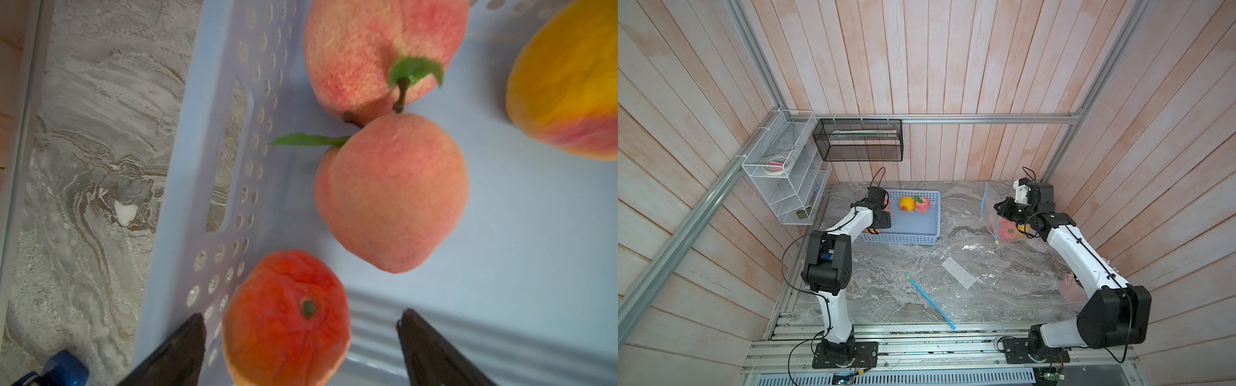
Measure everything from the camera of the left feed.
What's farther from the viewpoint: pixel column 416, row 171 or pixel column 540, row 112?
Pixel column 540, row 112.
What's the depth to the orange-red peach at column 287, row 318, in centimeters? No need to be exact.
9 centimetres.
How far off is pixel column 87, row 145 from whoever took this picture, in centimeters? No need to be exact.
18 centimetres.
